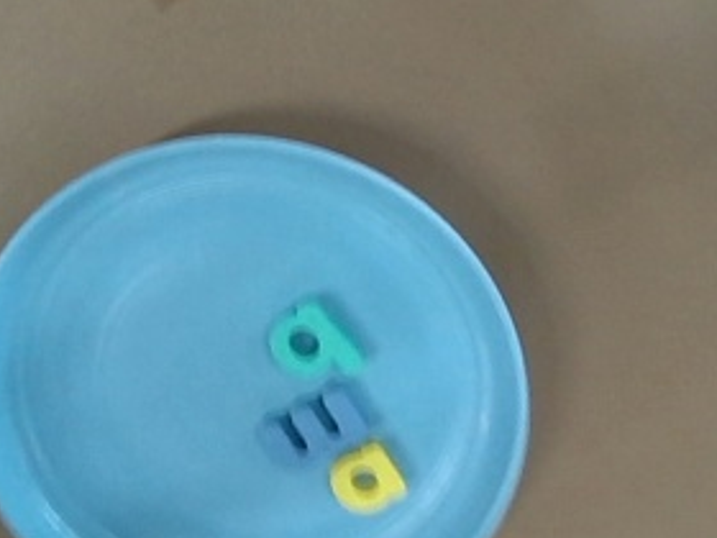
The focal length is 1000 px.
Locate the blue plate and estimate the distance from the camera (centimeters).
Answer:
(101, 408), 36.6 centimeters

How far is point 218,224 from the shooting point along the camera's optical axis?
344 mm

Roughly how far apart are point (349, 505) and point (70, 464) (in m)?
0.11

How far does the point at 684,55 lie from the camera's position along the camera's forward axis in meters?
0.33

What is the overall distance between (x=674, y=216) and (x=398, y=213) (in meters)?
0.10

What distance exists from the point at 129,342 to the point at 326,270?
7.7 cm

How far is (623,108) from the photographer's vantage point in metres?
0.34

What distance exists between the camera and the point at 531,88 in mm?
334

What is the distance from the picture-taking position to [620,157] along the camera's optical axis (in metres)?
0.34

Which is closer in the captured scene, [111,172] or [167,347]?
[111,172]

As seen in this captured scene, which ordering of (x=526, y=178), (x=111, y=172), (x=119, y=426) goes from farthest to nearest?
(x=119, y=426)
(x=526, y=178)
(x=111, y=172)

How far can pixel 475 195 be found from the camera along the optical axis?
346 millimetres

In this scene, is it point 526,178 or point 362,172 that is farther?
point 526,178

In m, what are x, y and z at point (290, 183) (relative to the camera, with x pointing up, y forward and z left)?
(0.028, 0.334, 0.023)

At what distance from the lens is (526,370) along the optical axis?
0.34 meters

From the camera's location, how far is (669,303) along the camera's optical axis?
357 mm

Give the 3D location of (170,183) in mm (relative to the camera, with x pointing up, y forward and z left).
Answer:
(29, 334, 63)
